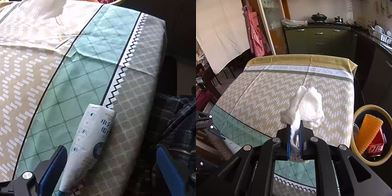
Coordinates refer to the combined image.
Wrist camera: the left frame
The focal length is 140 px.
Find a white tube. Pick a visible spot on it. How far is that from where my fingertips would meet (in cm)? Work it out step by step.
Where the fingertips would meet: pixel (110, 148), depth ≈ 13.1 cm
White tube: pixel (87, 142), depth ≈ 14.4 cm
Forward = object depth - fingertip depth = 14.4 - 13.1 = 1.3 cm
Right of the fingertips ≈ -2.5 cm
Down from the fingertips ≈ -0.3 cm
Distance = √(forward² + right² + down²) = √(1.3² + (-2.5)² + (-0.3)²) = 2.8 cm
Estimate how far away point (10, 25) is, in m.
0.224
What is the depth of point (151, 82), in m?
0.191
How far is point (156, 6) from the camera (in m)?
0.593
